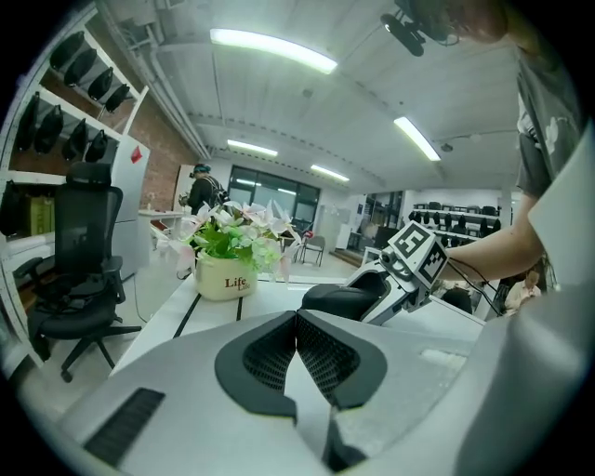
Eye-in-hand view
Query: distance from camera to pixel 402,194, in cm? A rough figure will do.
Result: The depth is 617 cm.
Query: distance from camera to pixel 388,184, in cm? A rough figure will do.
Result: The depth is 403 cm.
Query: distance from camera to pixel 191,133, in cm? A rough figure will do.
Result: The depth is 220 cm.
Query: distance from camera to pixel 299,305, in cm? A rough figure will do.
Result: The depth is 27 cm.
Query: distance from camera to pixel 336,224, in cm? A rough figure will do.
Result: The depth is 515 cm.
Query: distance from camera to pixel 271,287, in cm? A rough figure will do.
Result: The depth is 32 cm.
